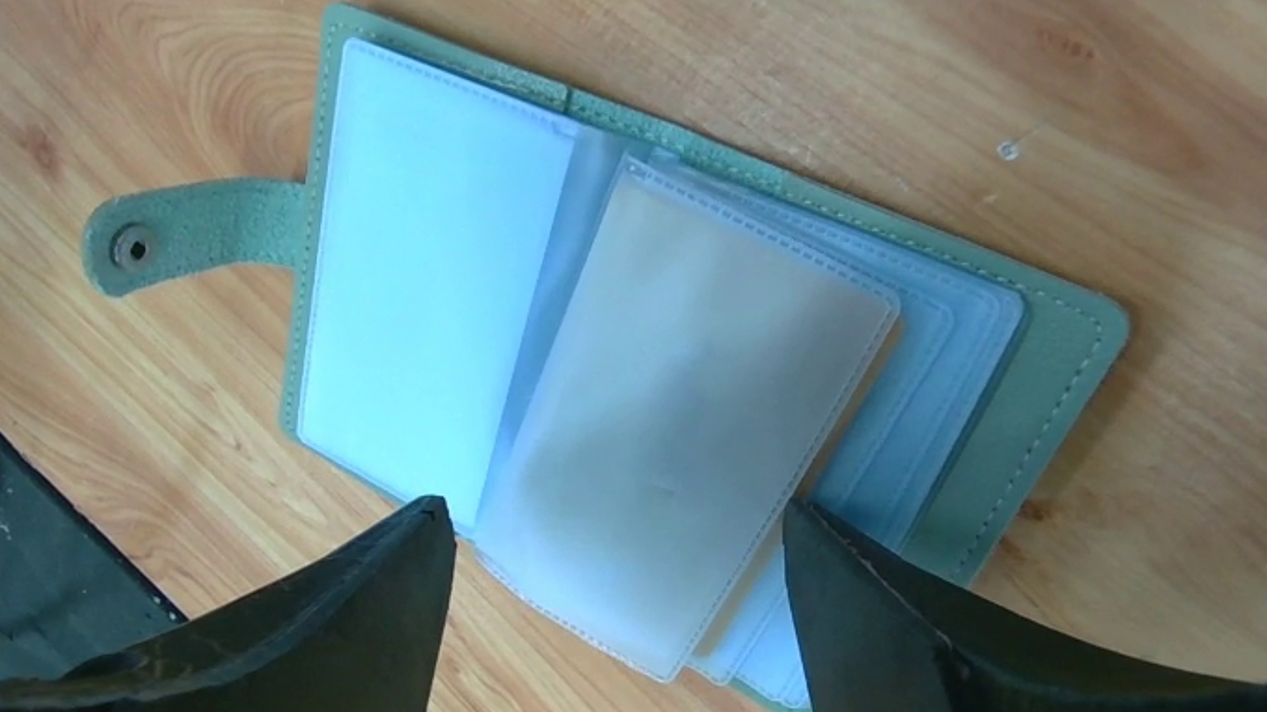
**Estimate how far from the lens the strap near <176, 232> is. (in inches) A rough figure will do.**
7

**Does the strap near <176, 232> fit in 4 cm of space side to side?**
yes

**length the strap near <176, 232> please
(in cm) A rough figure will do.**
5

